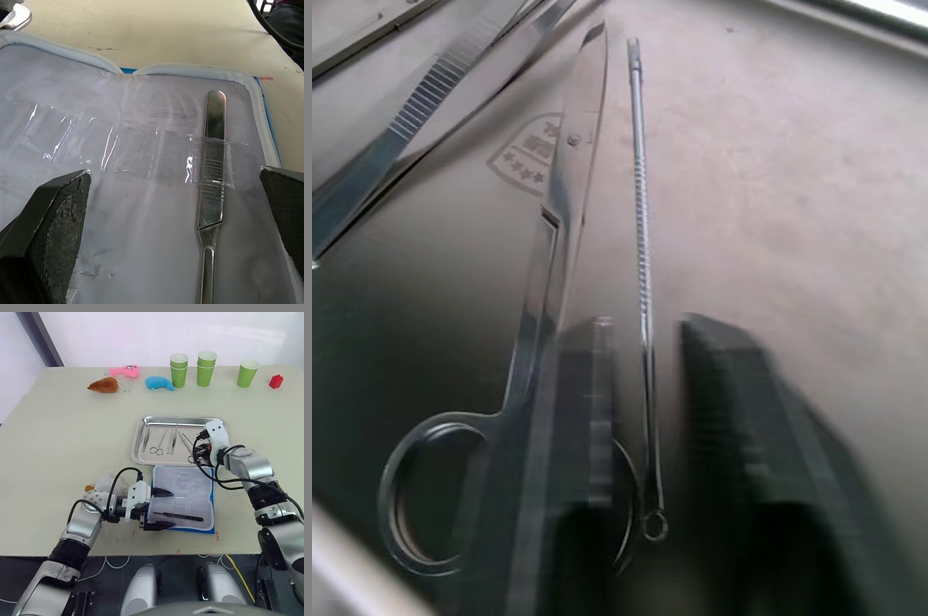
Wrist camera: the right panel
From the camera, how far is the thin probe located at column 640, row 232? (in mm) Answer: 116 millimetres, roughly.
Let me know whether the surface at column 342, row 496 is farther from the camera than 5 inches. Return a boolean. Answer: false
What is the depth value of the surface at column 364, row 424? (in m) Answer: The camera is 0.095 metres from the surface at column 364, row 424.
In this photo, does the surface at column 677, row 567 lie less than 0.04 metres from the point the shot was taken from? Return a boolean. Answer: false
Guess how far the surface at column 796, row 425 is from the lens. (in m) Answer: Approximately 0.070 metres.
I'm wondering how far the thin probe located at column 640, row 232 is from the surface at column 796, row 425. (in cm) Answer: Around 5.8 centimetres, point to point.
